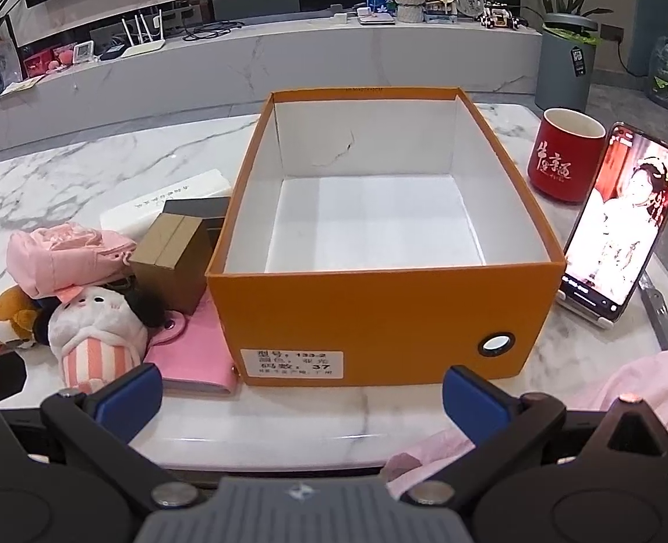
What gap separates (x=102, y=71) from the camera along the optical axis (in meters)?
1.537

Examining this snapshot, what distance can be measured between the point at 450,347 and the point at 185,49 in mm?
1711

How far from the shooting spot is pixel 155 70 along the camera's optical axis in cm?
157.3

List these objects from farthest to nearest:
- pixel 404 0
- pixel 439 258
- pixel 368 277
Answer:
pixel 404 0, pixel 439 258, pixel 368 277

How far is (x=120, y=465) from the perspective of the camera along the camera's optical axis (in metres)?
0.059

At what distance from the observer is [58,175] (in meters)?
0.585

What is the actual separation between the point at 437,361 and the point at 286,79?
1640 mm

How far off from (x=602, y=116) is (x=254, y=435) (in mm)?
1974

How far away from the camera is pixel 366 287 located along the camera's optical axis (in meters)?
0.238

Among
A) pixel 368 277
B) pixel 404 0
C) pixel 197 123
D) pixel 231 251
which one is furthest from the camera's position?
pixel 404 0

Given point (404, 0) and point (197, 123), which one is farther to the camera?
point (404, 0)

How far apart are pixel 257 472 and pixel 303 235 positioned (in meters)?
0.240

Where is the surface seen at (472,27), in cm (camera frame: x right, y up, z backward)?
(59.0, 100.5, -155.2)

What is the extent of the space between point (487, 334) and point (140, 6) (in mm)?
2035

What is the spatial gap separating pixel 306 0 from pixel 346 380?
1886 millimetres

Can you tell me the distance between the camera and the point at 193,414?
294 mm

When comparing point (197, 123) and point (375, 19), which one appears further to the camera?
point (375, 19)

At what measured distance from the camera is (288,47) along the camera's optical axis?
157.0 centimetres

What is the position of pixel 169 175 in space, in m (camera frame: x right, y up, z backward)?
(-0.219, 0.129, -0.547)

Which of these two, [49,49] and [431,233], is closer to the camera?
[431,233]

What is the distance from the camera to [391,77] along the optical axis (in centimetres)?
168.0

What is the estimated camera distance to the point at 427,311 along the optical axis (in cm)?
25.1

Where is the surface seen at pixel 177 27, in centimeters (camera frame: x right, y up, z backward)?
(-68.9, 109.5, -164.7)
